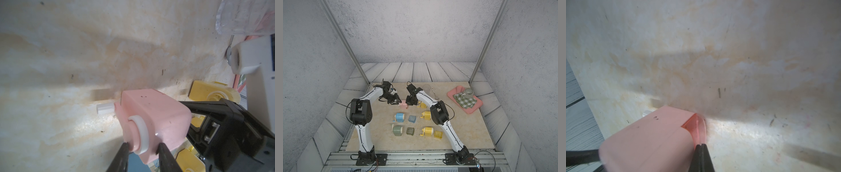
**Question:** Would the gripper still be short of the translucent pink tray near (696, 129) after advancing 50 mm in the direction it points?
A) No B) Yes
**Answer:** A

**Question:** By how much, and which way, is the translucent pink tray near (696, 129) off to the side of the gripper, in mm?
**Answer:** left: 7 mm

